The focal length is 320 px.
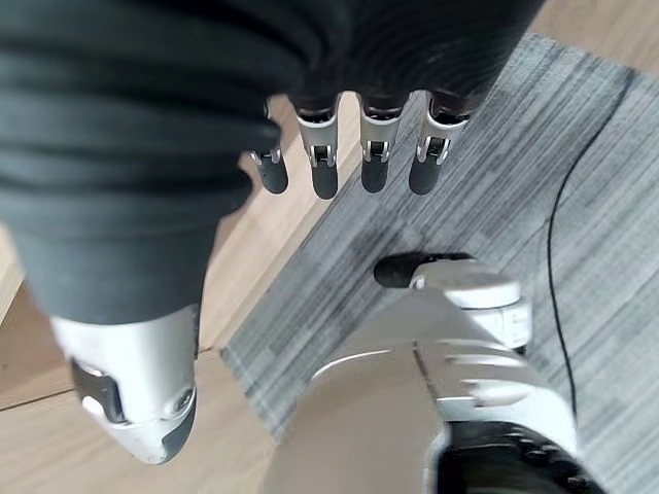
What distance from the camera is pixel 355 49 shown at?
0.197 feet

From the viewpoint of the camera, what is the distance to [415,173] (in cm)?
18.4

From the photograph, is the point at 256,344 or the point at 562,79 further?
the point at 256,344

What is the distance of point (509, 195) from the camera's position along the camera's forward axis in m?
0.578

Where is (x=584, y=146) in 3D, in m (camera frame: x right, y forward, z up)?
(0.453, 0.540, 0.197)

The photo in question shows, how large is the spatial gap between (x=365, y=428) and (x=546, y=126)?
65.7 centimetres

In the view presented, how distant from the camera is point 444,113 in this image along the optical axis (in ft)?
0.410

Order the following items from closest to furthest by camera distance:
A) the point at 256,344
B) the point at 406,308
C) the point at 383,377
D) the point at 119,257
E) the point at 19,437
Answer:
the point at 119,257
the point at 383,377
the point at 406,308
the point at 19,437
the point at 256,344

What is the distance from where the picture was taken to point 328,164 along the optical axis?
17.3 cm

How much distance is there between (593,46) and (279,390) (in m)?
0.826

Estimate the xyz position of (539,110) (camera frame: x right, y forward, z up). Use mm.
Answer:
(392, 563, 267)

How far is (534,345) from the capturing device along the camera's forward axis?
1.847 ft

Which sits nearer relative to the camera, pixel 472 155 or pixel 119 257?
pixel 119 257

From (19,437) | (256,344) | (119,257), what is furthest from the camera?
(256,344)

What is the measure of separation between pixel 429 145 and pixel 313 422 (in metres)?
0.135

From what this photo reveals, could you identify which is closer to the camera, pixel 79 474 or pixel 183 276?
pixel 183 276

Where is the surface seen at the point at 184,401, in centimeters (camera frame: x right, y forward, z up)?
(-3.1, 7.8, -3.3)

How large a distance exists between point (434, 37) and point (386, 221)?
1.989 feet

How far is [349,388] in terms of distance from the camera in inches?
5.39

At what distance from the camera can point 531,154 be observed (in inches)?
22.30

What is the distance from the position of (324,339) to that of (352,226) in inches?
9.64

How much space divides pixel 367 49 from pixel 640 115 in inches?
28.22

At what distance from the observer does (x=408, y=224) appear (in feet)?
2.089
